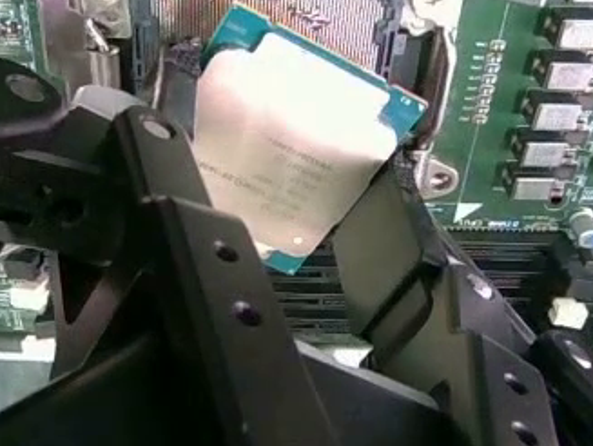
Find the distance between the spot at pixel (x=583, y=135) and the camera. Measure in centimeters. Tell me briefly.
From the lens, the spot at pixel (x=583, y=135) is about 18.2 centimeters away.

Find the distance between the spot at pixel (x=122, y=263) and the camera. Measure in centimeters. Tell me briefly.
From the lens, the spot at pixel (x=122, y=263) is about 9.3 centimeters away.

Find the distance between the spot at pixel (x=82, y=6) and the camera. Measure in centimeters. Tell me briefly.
From the lens, the spot at pixel (x=82, y=6) is about 14.9 centimeters away.

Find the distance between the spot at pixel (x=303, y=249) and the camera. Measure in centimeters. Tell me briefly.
From the lens, the spot at pixel (x=303, y=249) is about 16.6 centimeters away.

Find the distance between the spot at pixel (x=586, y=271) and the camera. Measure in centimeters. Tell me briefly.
From the lens, the spot at pixel (x=586, y=271) is about 19.1 centimeters away.

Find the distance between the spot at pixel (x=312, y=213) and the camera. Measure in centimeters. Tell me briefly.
From the lens, the spot at pixel (x=312, y=213) is about 16.0 centimeters away.

